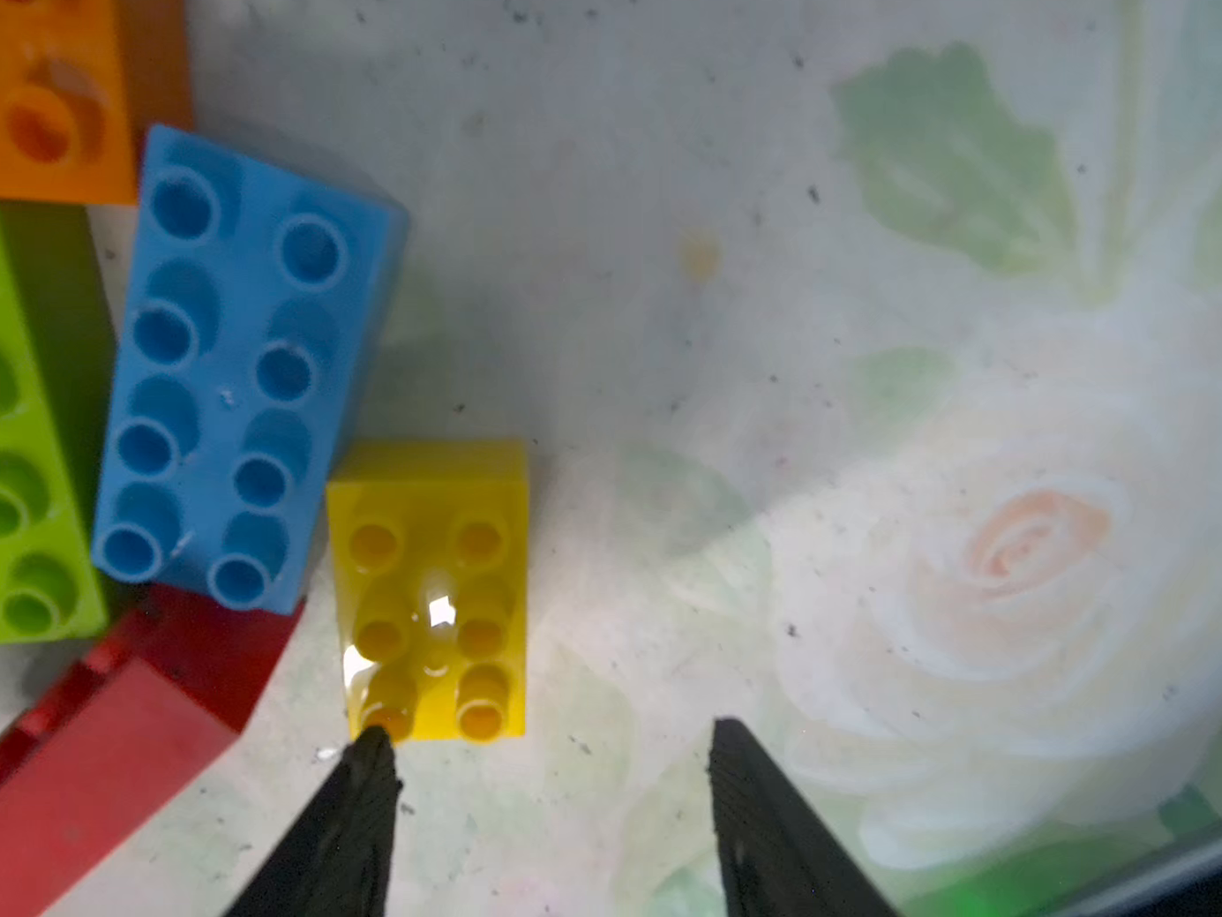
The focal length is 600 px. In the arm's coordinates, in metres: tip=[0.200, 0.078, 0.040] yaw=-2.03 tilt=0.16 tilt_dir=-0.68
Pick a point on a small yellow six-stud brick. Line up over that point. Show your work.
Small yellow six-stud brick: pixel (431, 594)
Spot straight below the gripper: (537, 614)
Offset right in the image ≈ -0.019 m
Offset up in the image ≈ 0.018 m
Image right, in the arm's axes = (cos(yaw), sin(yaw)) = (cos(-2.03), sin(-2.03)) = (-0.443, -0.896)
Image up, in the arm's axes = (-sin(yaw), cos(yaw)) = (0.896, -0.443)
Move = offset right × image right + offset up × image up = -0.019 × (-0.443, -0.896) + 0.018 × (0.896, -0.443) = (0.025, 0.009) m
Goal = tip + move = (0.200, 0.078) + (0.025, 0.009) = (0.225, 0.087) m
Length of the move = √(0.025² + 0.009²) = 0.027 m
Lined up before the move (within 0.02 m)? 0.027 ≥ 0.02, so no
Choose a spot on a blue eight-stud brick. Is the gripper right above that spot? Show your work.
Blue eight-stud brick: pixel (241, 373)
Spot straight below the gripper: (537, 614)
Offset right in the image ≈ -0.045 m
Offset up in the image ≈ 0.055 m
Image right, in the arm's axes = (cos(yaw), sin(yaw)) = (cos(-2.03), sin(-2.03)) = (-0.443, -0.896)
Image up, in the arm's axes = (-sin(yaw), cos(yaw)) = (0.896, -0.443)
Move = offset right × image right + offset up × image up = -0.045 × (-0.443, -0.896) + 0.055 × (0.896, -0.443) = (0.069, 0.016) m
Goal = tip + move = (0.200, 0.078) + (0.069, 0.016) = (0.269, 0.094) m
Length of the move = √(0.069² + 0.016²) = 0.071 m
Lined up (within 0.02 m)? 0.071 ≥ 0.02, so no
